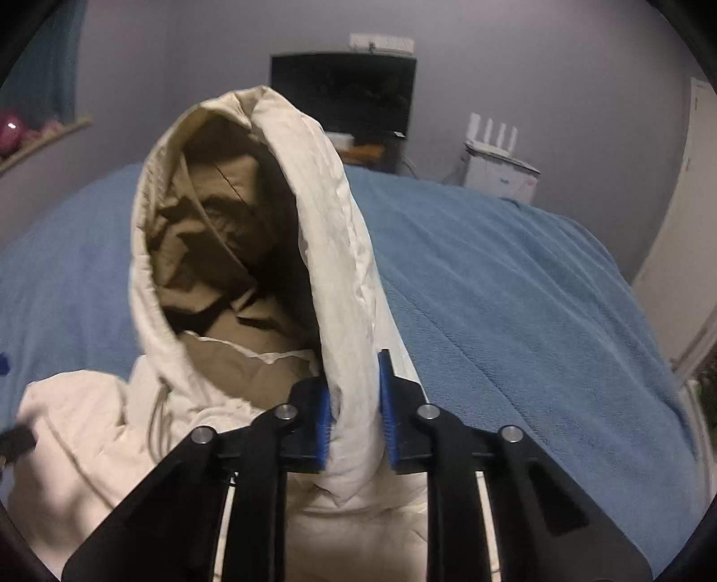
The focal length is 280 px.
camera-to-white box seen at (493, 161) distance (cm):
110.3
estimated depth of the surface at (189, 303) (cm):
20.0
the surface at (406, 88) distance from viewpoint (cm):
101.2
the dark monitor seen at (345, 90) camera distance (cm):
105.4
d(the dark monitor seen at (345, 90), the hood seen at (340, 250)) (cm):
134.7
the surface at (382, 220) depth from viewpoint (cm):
45.1
the hood seen at (340, 250) z distance from camera (cm):
9.8
